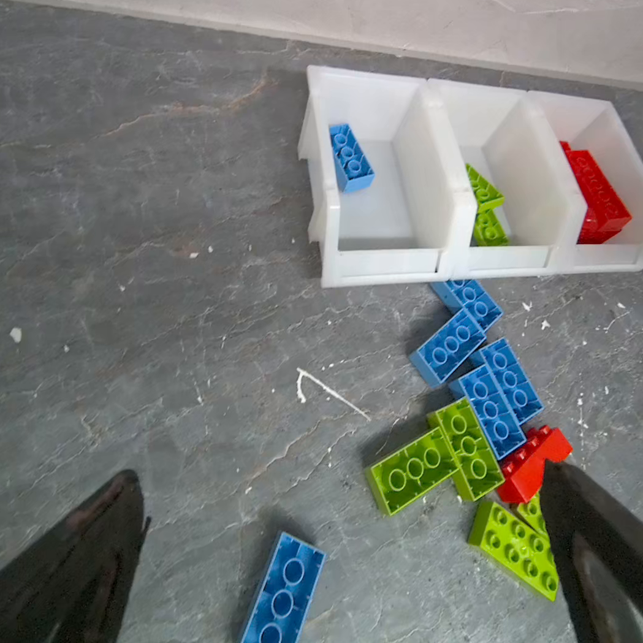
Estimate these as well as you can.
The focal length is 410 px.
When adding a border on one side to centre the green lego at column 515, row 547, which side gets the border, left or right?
right

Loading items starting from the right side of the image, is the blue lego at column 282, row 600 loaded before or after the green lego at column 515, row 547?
after

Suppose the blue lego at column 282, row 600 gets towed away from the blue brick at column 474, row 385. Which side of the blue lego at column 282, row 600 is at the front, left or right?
left

